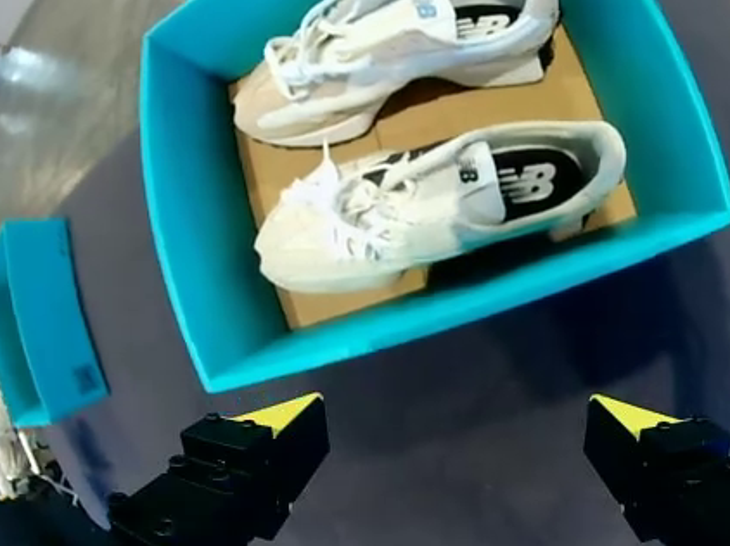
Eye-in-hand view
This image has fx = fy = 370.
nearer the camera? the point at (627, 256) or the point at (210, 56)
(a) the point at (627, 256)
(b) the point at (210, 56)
a
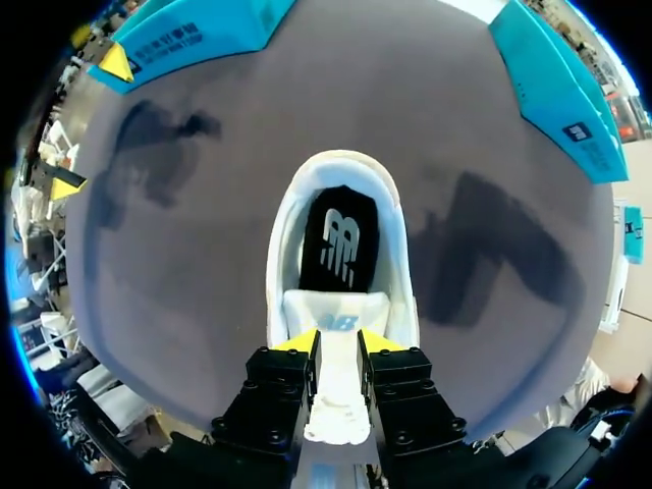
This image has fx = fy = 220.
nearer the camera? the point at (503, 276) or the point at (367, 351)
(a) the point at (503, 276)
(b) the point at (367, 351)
b
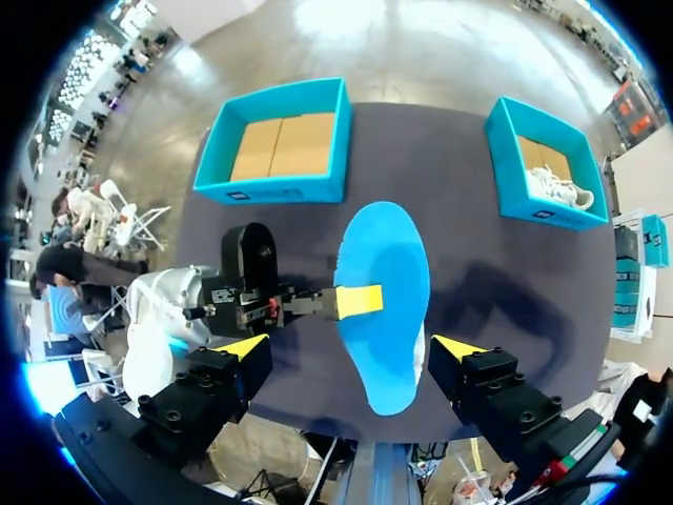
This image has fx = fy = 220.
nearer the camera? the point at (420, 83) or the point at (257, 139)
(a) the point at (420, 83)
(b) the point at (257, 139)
b
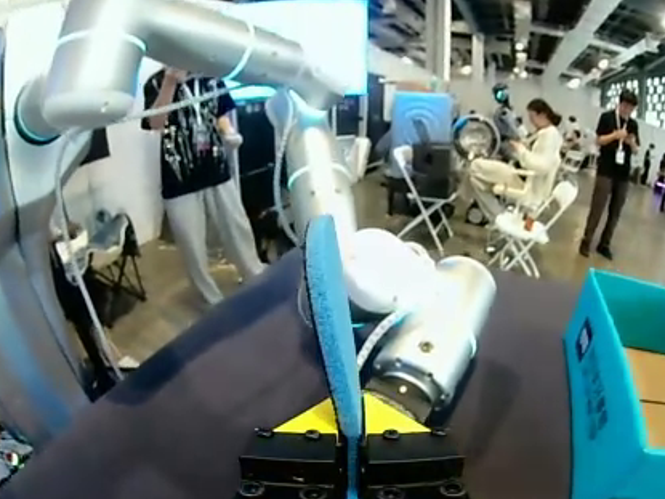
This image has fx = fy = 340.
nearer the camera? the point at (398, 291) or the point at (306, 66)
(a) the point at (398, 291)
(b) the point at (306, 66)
a
